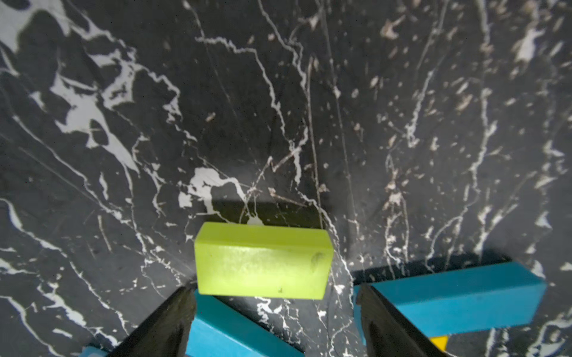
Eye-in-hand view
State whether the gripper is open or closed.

The gripper is open, with a gap between its two dark fingers.

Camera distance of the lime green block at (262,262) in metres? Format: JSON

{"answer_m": 0.088}

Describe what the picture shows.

A gripper's dark fingers reach toward a few colored blocks, including yellow-green and blue ones, on a black surface with white marble-like veins.

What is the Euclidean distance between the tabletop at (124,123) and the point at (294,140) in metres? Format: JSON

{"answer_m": 0.069}

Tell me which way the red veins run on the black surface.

The veins are white, not red.

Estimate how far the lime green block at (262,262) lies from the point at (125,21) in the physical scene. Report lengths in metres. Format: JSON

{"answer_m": 0.097}

